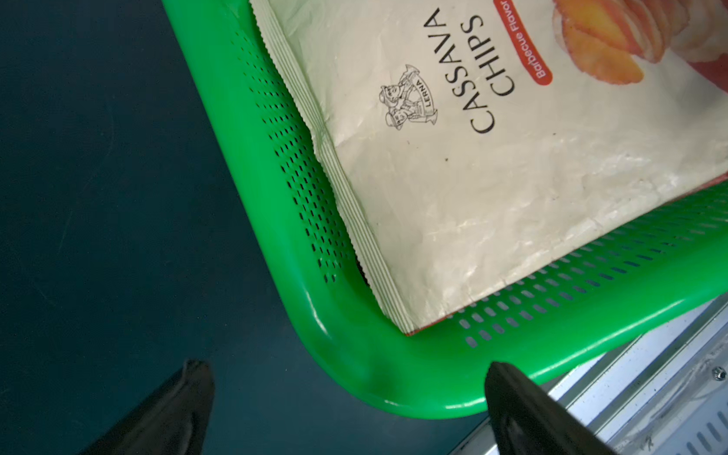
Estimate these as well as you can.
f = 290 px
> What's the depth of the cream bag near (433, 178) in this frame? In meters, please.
0.144 m
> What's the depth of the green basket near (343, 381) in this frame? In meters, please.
0.119 m
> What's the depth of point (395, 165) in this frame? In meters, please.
0.146 m
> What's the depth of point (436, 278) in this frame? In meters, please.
0.145 m
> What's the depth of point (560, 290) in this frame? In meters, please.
0.147 m
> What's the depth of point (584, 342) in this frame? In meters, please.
0.131 m
